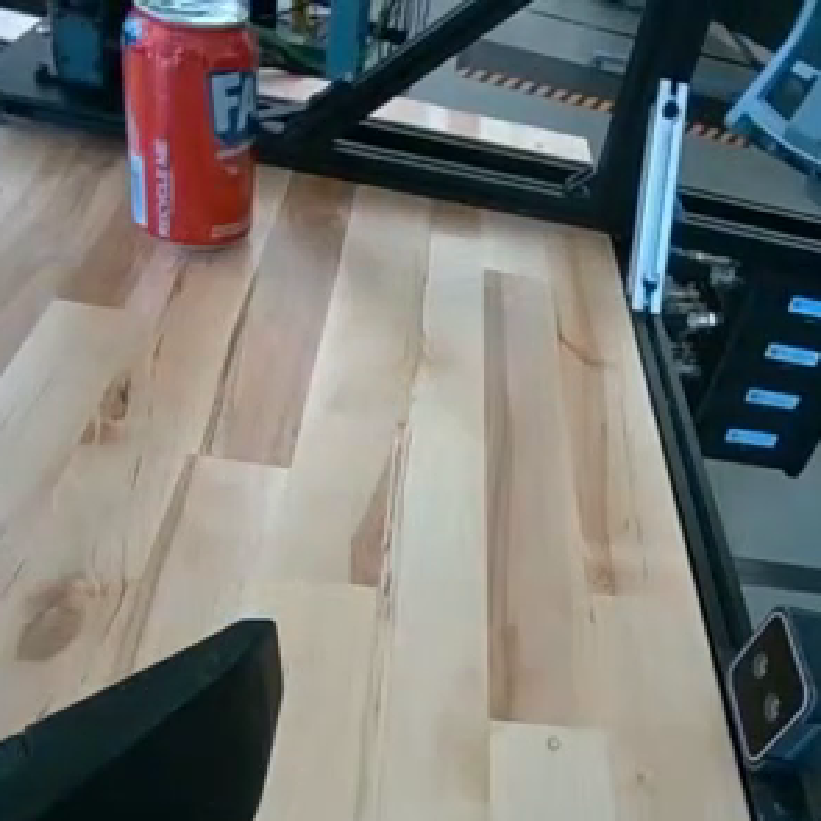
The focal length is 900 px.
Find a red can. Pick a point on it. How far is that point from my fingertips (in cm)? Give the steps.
Where the fingertips would meet: pixel (615, 665), depth ≈ 11.0 cm
Red can: pixel (193, 118), depth ≈ 46.2 cm
Forward = object depth − fingertip depth = 46.2 − 11.0 = 35.2 cm
Right of the fingertips ≈ -18.5 cm
Down from the fingertips ≈ -22.0 cm
Straight-line distance = √(forward² + right² + down²) = √(35.2² + (-18.5)² + (-22.0)²) = 45.4 cm
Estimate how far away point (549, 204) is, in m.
0.655
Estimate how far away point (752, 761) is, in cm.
33.0
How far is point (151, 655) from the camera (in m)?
0.316
